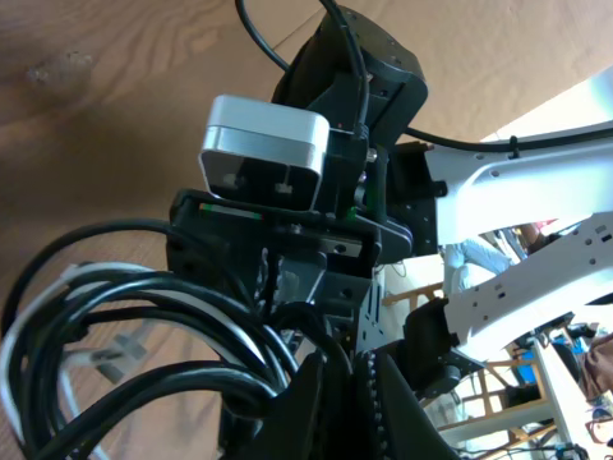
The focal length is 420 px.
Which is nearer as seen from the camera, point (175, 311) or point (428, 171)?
point (175, 311)

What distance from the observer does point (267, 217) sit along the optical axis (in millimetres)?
180

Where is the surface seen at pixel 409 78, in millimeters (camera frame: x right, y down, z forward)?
(54, -79, 213)

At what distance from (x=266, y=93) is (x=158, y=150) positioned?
13.16 inches

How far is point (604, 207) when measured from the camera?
27.6cm

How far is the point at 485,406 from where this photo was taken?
8.873 ft

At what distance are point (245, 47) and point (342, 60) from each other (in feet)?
2.073

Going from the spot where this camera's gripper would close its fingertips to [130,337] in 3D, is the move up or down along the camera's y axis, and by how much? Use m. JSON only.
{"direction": "down", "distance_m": 0.044}

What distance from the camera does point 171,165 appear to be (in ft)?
1.521

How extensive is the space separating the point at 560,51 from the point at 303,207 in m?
0.823

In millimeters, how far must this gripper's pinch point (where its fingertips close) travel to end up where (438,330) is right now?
361

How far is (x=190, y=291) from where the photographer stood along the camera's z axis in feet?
0.493

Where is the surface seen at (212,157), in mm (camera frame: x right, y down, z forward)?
(-31, -24, 144)

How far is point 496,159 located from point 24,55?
15.78 inches

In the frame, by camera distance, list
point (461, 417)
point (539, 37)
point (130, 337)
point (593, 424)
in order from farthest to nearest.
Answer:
1. point (461, 417)
2. point (593, 424)
3. point (539, 37)
4. point (130, 337)

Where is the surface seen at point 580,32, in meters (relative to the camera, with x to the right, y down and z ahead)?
(0.516, -0.373, 0.727)

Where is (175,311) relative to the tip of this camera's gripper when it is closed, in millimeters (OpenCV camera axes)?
(-55, -5, 59)

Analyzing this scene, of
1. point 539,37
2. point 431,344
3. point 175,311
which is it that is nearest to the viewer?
point 175,311

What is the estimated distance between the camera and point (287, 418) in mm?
66

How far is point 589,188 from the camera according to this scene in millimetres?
266

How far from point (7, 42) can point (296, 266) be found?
1.180ft

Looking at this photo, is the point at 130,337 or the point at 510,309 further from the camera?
the point at 510,309

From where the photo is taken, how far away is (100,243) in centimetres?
35.3

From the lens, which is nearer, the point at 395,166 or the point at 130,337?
the point at 395,166

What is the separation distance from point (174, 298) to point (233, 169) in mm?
51

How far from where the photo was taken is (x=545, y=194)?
272 mm

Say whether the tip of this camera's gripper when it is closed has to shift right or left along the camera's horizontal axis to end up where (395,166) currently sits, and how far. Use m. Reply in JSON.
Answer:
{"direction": "right", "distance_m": 0.054}
